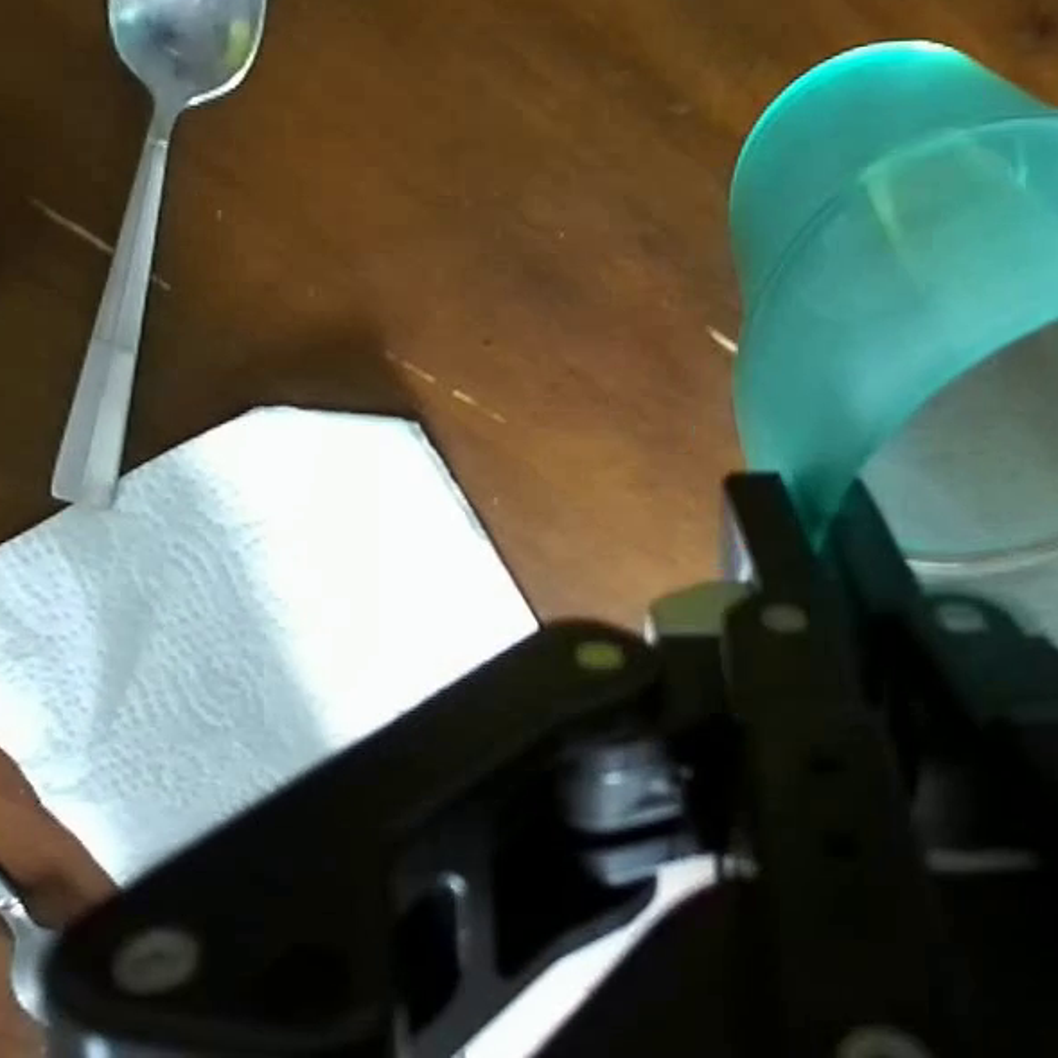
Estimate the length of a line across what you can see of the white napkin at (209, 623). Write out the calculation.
True span: about 14.5 cm
Edges: (5, 749), (450, 475)
Span in the image = sqrt((450 - 5)^2 + (749 - 475)^2) = 523 px
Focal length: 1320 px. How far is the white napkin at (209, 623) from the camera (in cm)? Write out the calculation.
Depth = focal length * true span / span in the image = 1320 * 14.5 / 523 = 36.6 cm
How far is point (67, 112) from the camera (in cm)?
30.8
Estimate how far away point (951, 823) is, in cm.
11.5
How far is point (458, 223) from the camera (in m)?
0.34
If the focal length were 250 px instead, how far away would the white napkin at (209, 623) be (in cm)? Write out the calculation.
Depth = focal length * true span / span in the image = 250 * 14.5 / 523 = 6.9 cm
